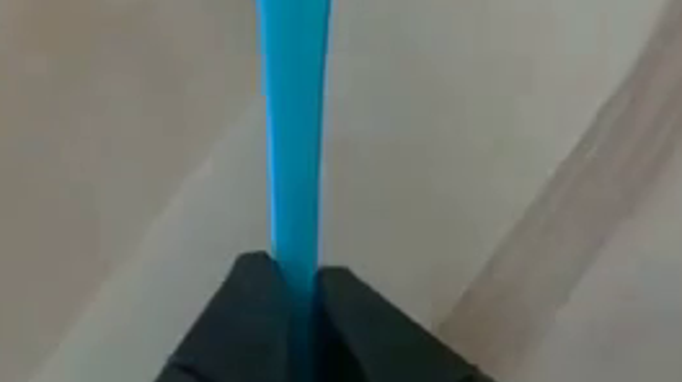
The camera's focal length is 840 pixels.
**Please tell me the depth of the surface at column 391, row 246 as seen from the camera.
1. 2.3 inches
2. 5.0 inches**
2. 5.0 inches

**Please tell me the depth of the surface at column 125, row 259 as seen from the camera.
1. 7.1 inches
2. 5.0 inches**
2. 5.0 inches

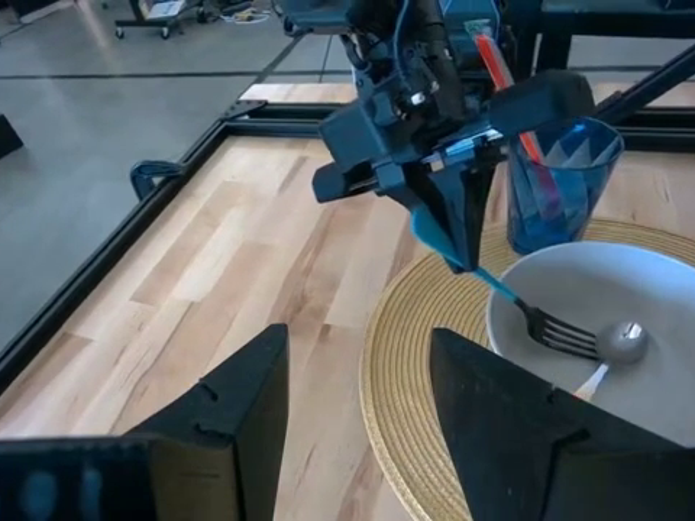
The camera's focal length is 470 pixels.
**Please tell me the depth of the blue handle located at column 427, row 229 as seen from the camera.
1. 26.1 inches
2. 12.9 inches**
2. 12.9 inches

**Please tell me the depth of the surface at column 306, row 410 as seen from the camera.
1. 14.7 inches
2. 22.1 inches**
1. 14.7 inches

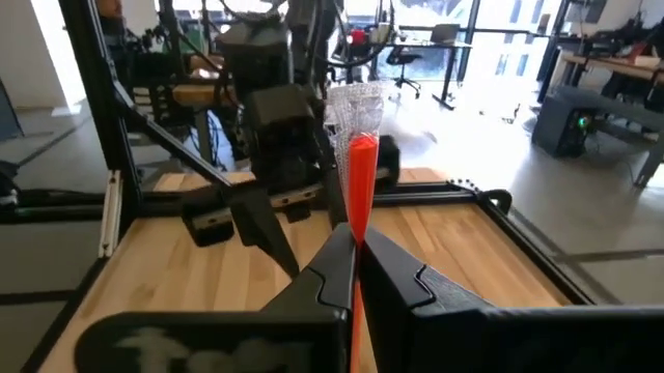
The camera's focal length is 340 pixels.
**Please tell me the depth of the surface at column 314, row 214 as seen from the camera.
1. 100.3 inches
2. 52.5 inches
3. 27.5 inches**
3. 27.5 inches

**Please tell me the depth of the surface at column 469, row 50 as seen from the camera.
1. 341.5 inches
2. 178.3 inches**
2. 178.3 inches

